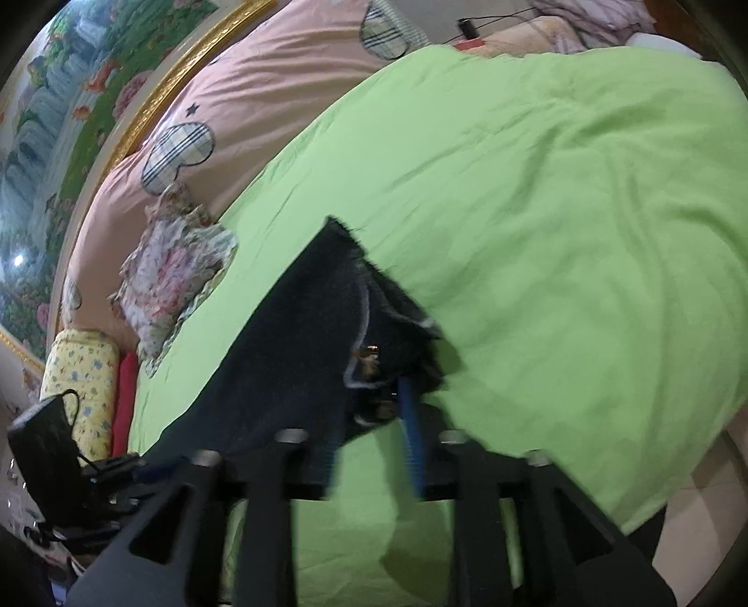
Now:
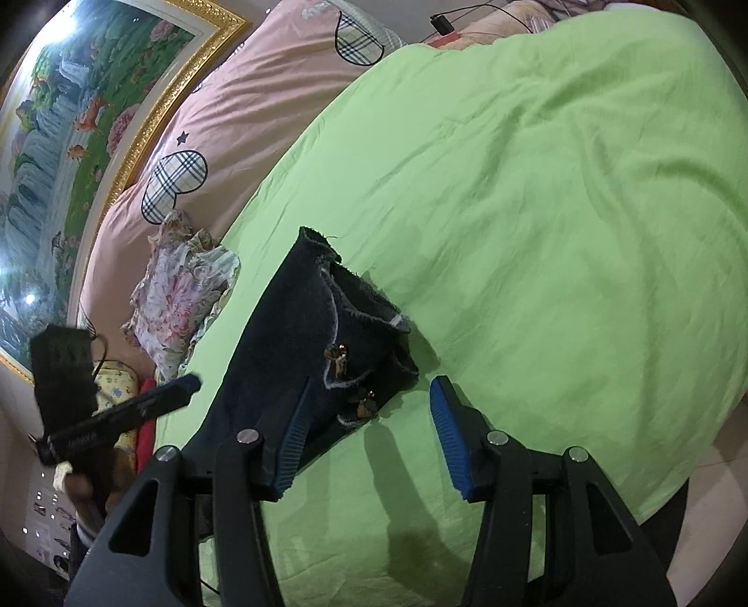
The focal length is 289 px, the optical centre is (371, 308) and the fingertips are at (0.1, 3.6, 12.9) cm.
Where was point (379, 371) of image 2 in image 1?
[406, 374]
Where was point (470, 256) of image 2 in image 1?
[503, 268]
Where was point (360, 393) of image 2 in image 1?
[383, 393]
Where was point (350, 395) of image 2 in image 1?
[373, 395]
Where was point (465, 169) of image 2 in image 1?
[499, 181]
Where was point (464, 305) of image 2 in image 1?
[495, 315]
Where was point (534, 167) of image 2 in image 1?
[569, 191]
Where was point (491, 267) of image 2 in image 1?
[524, 282]
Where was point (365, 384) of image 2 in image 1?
[392, 386]
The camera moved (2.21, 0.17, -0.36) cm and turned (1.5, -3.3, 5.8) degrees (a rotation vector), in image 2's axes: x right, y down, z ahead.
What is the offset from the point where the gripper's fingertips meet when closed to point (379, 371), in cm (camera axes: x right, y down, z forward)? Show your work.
Same point in image 1: (406, 374)
Lens distortion: small
Without the rotation = (406, 374) rotated by (-1.5, 3.3, -5.8) degrees = (430, 378)
Shift in x = 430 - 379 = 51 px
Pixels from centre = 430 - 371 = 59 px
Depth = (focal length * move right - pixels from centre * move ahead) / shift = (289 * 2.21 - 59 * (-0.36)) / 51 = (638.69 - (-21.24)) / 51 = 659.93 / 51 = 12.9 cm
Right of the camera = (x - centre x) * depth / focal length = (379 - 371) * 12.9 / 289 = 0.4 cm
Down from the camera = (y - centre y) * depth / focal length = (371 - 308) * 12.9 / 289 = 2.8 cm
Offset = (right, down, depth) - fingertips = (0.4, 2.8, 12.9) - (0.1, 3.6, 12.9) = (0.3, -0.8, 0.0) cm
Is that point where the fingertips would close? yes
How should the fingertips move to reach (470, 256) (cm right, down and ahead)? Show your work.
Same point in image 1: (503, 268)
Lens distortion: too large to triangulate
Depth by eye: about 12.6 cm
Right of the camera: about 4.5 cm
Down from the camera: about -2.4 cm
Offset = (right, down, depth) - fingertips = (4.5, -2.4, 12.6) - (0.1, 3.6, 12.9) = (4.4, -6.0, -0.3) cm
Is that point where the fingertips would close? no
